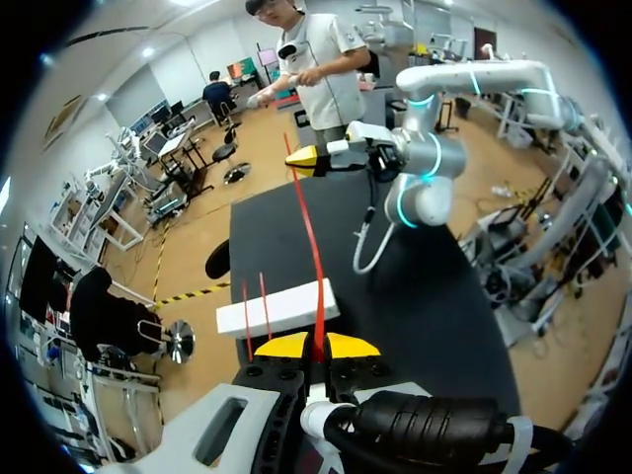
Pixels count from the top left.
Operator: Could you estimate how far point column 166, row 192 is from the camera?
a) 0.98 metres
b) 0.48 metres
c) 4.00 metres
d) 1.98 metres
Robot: d)
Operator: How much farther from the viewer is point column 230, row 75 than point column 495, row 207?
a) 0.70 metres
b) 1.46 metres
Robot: b)
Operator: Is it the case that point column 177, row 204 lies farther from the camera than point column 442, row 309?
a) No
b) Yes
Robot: b)
